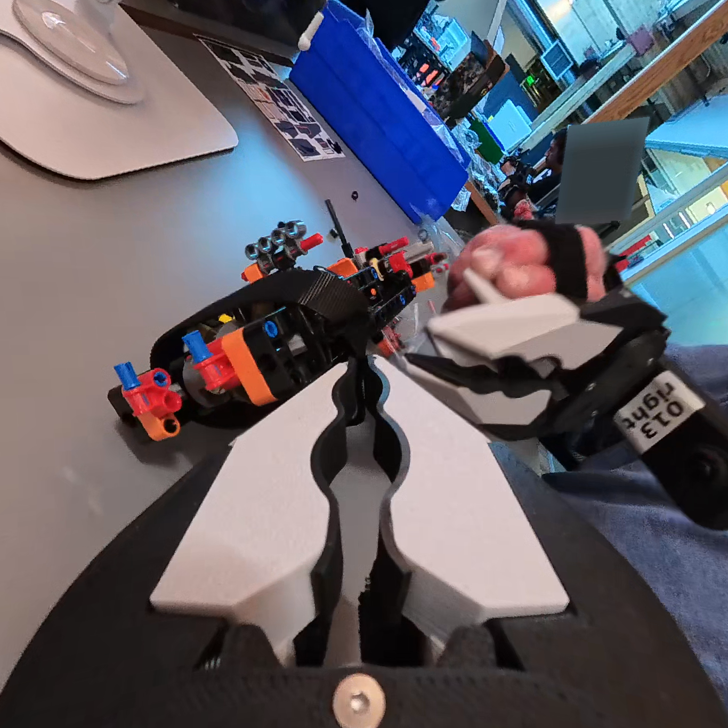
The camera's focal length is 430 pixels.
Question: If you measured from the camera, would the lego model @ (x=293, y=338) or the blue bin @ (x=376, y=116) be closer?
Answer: The lego model is the nearer one.

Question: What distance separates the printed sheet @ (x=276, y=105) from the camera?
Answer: About 536 millimeters from the camera.

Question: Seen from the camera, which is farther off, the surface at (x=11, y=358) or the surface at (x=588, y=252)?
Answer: The surface at (x=588, y=252) is the farther one.

